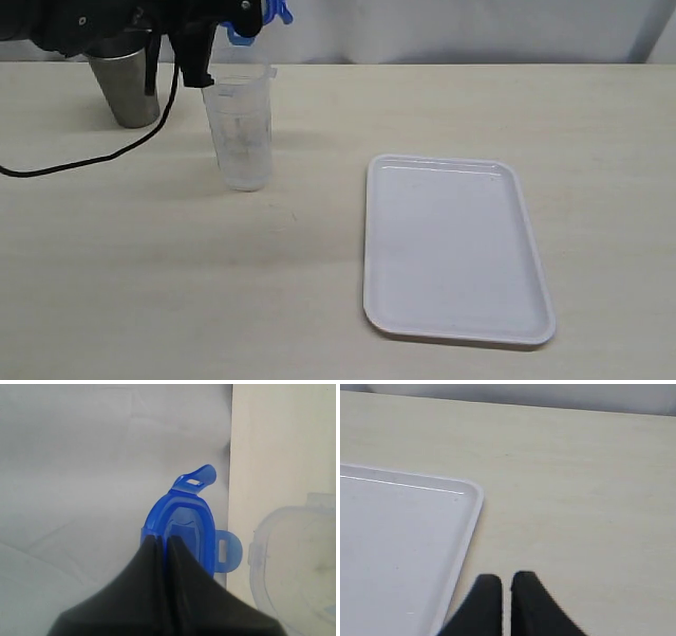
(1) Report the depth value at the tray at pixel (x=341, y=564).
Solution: It's about 38.5 cm away.
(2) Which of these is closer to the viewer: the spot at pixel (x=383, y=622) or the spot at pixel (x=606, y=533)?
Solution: Closer: the spot at pixel (x=383, y=622)
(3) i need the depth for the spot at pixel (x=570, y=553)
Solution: 40.8 cm from the camera.
